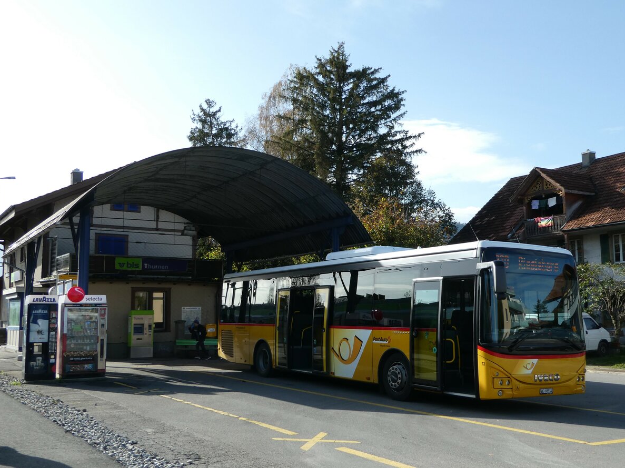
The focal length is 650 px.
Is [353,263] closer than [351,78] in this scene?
Yes

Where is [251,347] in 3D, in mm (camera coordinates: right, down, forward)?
(-1747, 3261, 18671)

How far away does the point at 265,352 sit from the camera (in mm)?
18000

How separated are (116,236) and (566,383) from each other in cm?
2224

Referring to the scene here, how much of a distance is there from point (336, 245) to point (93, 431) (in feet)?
46.1

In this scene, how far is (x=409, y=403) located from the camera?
41.1 feet

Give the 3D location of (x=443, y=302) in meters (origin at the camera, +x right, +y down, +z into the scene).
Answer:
(2.36, 1.24, 11.79)

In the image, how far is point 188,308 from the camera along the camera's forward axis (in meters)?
27.5

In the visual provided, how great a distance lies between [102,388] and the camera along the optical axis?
15053mm

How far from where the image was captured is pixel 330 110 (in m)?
44.1

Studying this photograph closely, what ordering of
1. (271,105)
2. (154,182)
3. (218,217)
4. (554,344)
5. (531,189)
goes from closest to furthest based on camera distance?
(554,344) < (154,182) < (218,217) < (531,189) < (271,105)

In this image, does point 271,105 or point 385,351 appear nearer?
point 385,351

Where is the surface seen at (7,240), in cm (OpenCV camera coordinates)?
(-1742, 34, 3727)

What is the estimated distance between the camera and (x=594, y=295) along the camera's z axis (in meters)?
26.2

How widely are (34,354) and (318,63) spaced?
32572mm

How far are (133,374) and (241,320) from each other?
135 inches

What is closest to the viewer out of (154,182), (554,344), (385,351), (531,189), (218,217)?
(554,344)

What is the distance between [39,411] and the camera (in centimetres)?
1113

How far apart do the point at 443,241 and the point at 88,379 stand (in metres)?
21.3

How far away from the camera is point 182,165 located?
68.3 ft

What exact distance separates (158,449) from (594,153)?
3655cm

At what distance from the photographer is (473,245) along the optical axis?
37.4 feet

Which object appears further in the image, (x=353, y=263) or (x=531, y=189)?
(x=531, y=189)
